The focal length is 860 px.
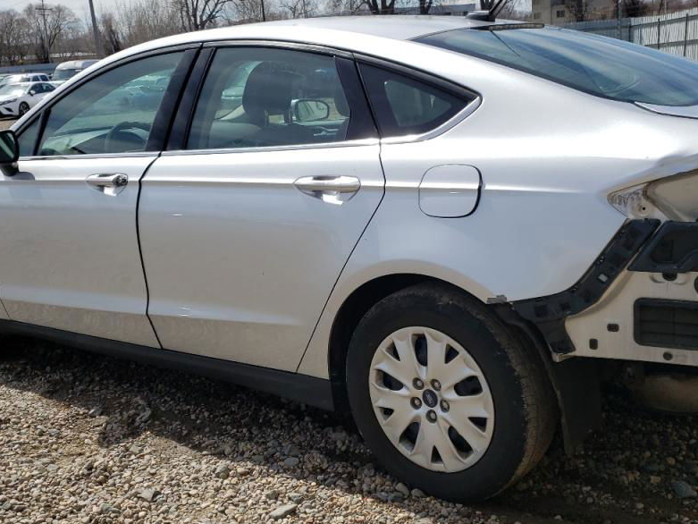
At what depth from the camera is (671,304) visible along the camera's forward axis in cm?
249

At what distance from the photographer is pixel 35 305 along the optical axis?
4382 mm

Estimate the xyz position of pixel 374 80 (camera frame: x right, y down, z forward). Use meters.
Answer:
(0.10, -0.67, 3.16)

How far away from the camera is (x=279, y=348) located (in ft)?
11.1

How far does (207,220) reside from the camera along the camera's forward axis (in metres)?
3.46

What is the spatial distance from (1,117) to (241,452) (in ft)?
114

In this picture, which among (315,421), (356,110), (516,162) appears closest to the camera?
(516,162)

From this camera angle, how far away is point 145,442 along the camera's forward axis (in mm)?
3819

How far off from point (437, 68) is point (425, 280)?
0.75 meters

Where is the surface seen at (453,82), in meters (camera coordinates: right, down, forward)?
(0.36, -0.62, 2.96)

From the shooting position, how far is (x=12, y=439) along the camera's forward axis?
156 inches

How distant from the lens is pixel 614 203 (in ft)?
8.20

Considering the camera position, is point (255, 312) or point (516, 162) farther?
point (255, 312)

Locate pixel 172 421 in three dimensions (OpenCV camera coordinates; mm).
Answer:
(-813, 734, 4004)

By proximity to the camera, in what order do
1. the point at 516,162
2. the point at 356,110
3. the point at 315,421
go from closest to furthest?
the point at 516,162 < the point at 356,110 < the point at 315,421

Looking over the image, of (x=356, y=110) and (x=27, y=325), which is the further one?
(x=27, y=325)

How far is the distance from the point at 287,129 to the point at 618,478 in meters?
1.84

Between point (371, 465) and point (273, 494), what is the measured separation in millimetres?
411

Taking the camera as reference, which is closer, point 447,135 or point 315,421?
point 447,135

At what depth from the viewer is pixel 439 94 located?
2.99 m

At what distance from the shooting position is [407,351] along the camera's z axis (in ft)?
9.69

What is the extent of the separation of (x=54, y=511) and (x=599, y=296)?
2170mm

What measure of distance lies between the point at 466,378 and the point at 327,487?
0.80 m
